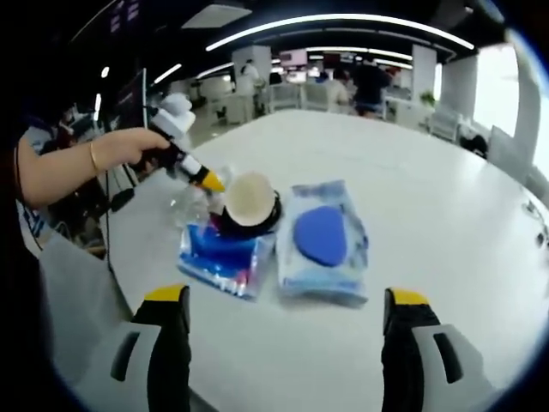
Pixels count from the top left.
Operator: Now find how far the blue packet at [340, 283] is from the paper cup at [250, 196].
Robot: 16.2 centimeters
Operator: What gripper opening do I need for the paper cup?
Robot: 7.3 centimeters
